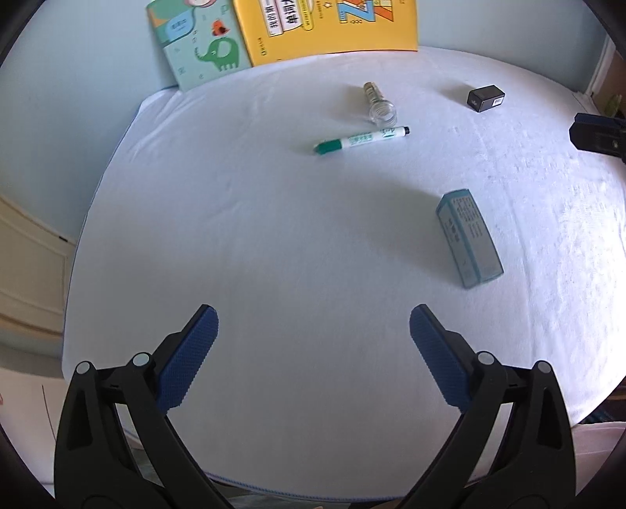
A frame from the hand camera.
If I'm looking through this camera, how far away is the spot at pixel x=135, y=173?
A: 18.2 cm
B: 102.0 cm
C: 32.3 cm
D: 57.4 cm
C: 32.3 cm
closer to camera: the spot at pixel x=478, y=262 or the spot at pixel x=294, y=337?
A: the spot at pixel x=478, y=262
B: the spot at pixel x=294, y=337
A: the spot at pixel x=478, y=262
Tell me the distance between the spot at pixel x=294, y=319 and the spot at pixel x=385, y=136.
A: 45.5 cm
B: 21.7 cm
B: 21.7 cm
Could you check if the spot at pixel x=245, y=305 is closer to the camera than 40 cm?
A: Yes
B: No
A: Yes
At what distance from the camera does the spot at pixel x=452, y=132 appear?
A: 24.3 cm
B: 52.5 cm
A: 24.3 cm
How far away from the viewer does the spot at pixel x=385, y=136 sit?
A: 24.8 cm
B: 16.0 cm
C: 38.3 cm
A: 24.8 cm
Find the depth of the spot at pixel x=294, y=319.
A: 19.8 cm
B: 9.0 cm
A: 19.8 cm
